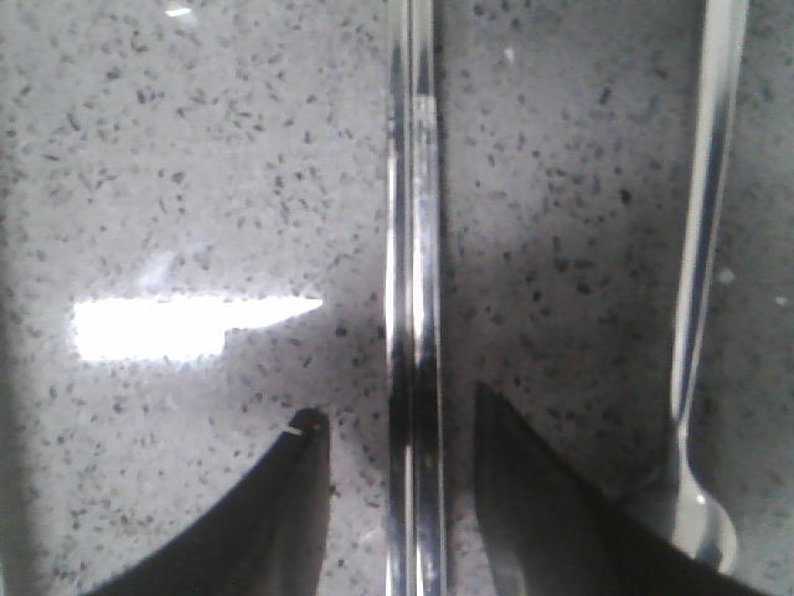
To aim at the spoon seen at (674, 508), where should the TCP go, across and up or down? 59 millimetres to the right, 23 millimetres down.
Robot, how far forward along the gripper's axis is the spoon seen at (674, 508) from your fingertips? 12 millimetres.
